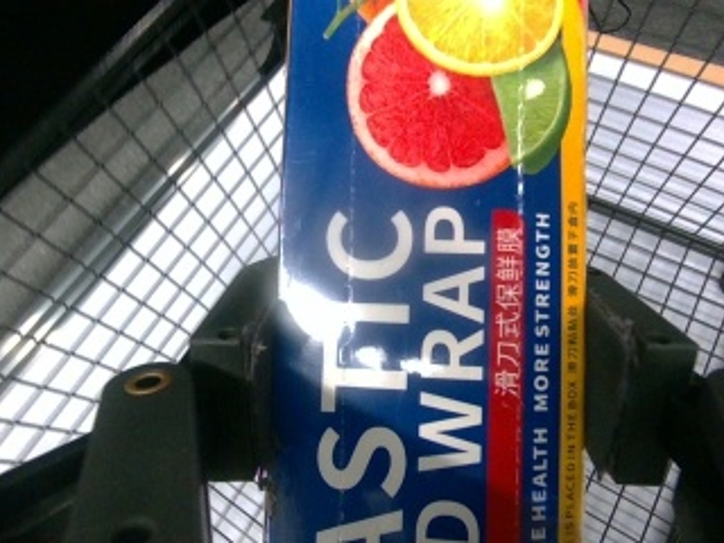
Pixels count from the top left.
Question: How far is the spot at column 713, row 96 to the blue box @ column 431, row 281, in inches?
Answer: around 11.7 inches

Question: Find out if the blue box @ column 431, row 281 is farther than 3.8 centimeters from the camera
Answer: yes

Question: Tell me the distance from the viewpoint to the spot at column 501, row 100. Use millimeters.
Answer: around 74 millimeters

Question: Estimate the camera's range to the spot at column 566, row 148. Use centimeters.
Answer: around 7.3 centimeters

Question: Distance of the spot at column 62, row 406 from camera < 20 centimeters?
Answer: no

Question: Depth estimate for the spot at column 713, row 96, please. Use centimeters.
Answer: around 27.5 centimeters

